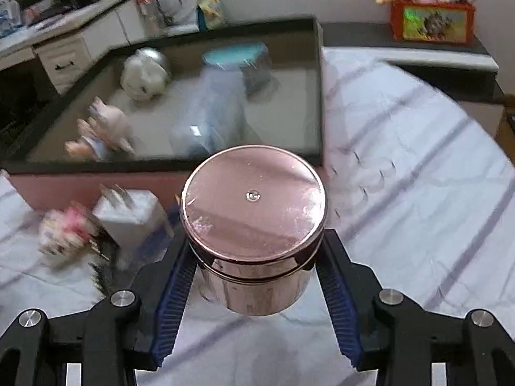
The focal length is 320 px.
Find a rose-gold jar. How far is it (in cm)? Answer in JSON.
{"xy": [255, 227], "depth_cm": 8.8}
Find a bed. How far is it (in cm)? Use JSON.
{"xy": [418, 164], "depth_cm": 21.8}
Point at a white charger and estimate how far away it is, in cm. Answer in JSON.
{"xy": [129, 217], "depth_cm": 17.8}
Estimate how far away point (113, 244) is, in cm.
21.2
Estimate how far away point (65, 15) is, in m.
1.142
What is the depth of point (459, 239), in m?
0.166
